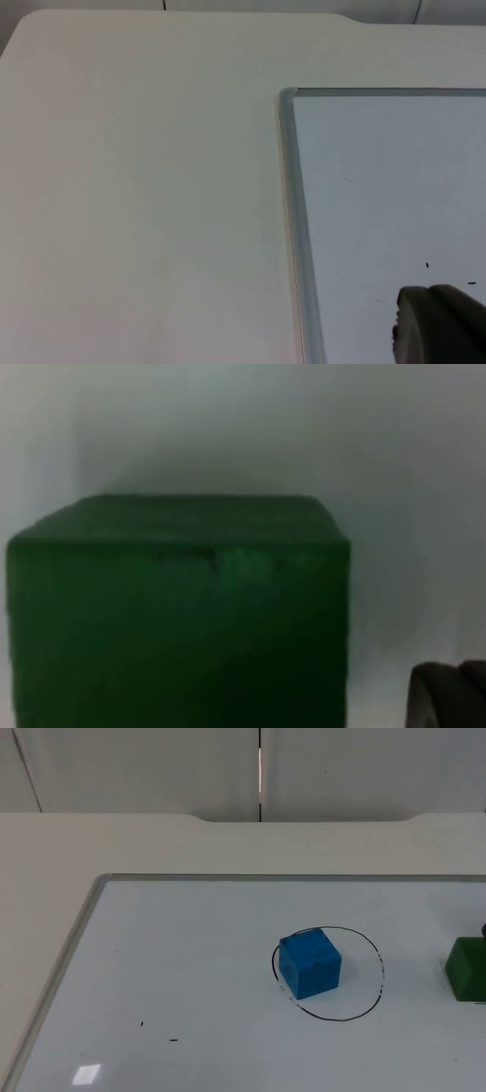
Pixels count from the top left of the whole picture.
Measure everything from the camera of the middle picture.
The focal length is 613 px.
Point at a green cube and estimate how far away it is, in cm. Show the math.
Position in the image: (181, 629)
Endpoints: (9, 629), (348, 629)
Span in the image = 348 - 9 = 339 px
Real span: about 4.9 cm
Distance = focal length * real span / span in the image = 613 * 4.9 / 339 = 8.9 cm
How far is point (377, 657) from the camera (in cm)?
13.9
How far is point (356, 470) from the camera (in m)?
0.133
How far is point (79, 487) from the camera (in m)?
0.138
